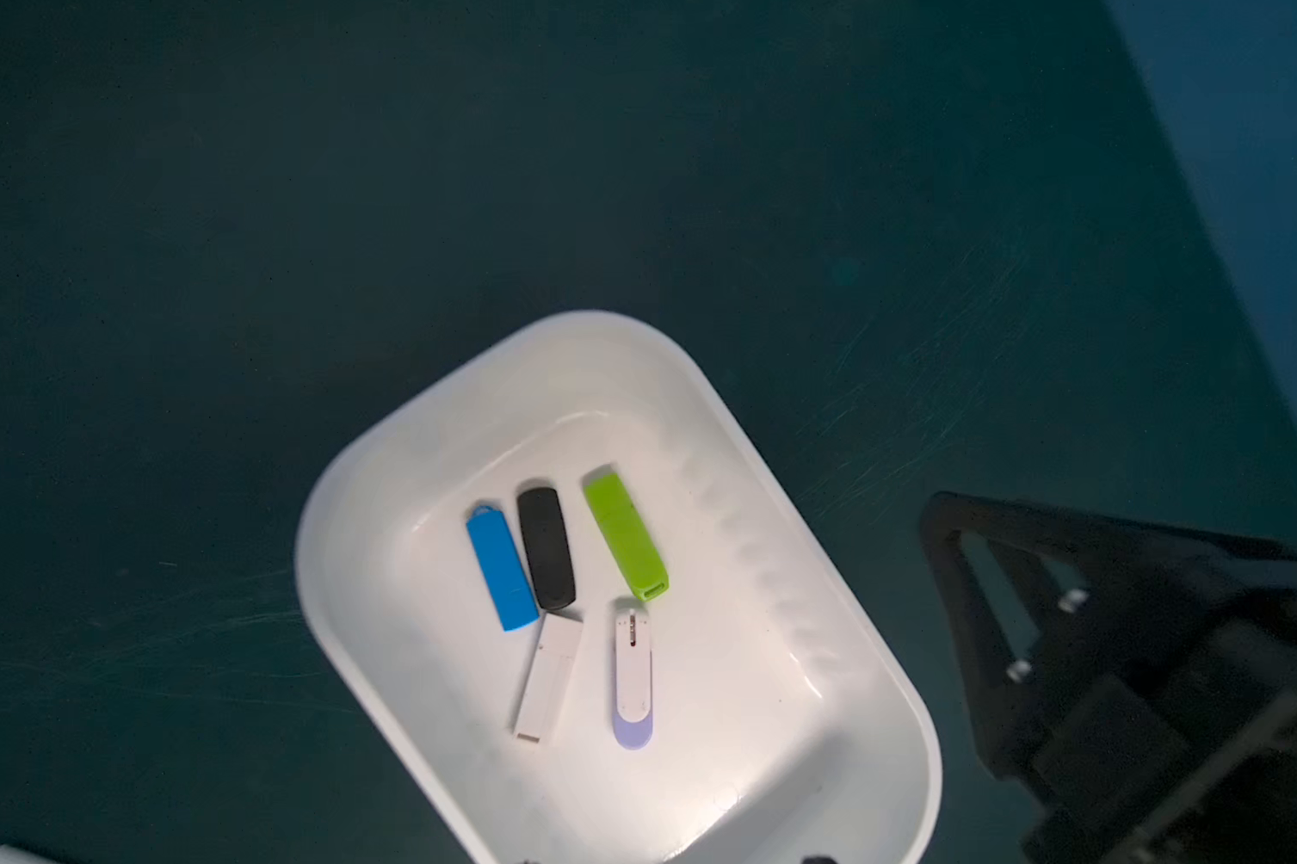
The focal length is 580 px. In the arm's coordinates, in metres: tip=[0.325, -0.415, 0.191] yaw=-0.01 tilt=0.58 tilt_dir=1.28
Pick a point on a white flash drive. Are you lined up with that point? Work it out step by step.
White flash drive: at (631, 690)
Where the gripper would land: (613, 673)
Error right in the picture ≈ 0.008 m
Error up in the picture ≈ -0.007 m
Picture right, in the arm's axes = (cos(yaw), sin(yaw)) = (cos(-0.01), sin(-0.01)) = (1.000, -0.010)
Picture up, in the arm's axes = (-sin(yaw), cos(yaw)) = (0.010, 1.000)
Move = error right × picture right + error up × picture up = 0.008 × (1.000, -0.010) + (-0.007) × (0.010, 1.000) = (0.008, -0.007) m
Target = tip + move = (0.325, -0.415) + (0.008, -0.007) = (0.333, -0.422) m
Distance to move = √(0.008² + (-0.007)²) = 0.011 m
Lined up (within 0.02 m)? 0.011 < 0.02, so yes
